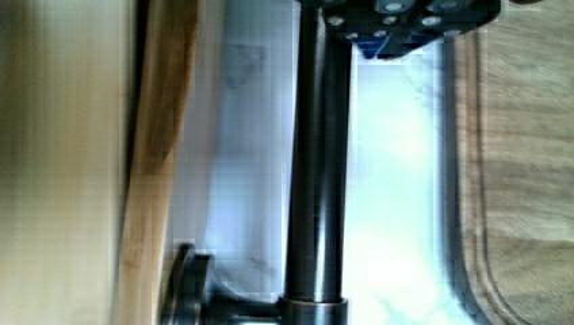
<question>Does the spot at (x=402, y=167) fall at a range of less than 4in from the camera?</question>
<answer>no</answer>
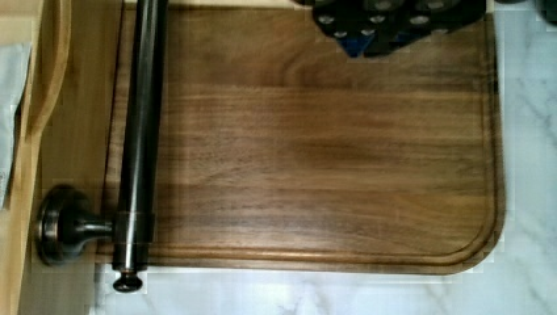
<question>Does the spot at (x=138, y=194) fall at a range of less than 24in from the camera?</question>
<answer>yes</answer>
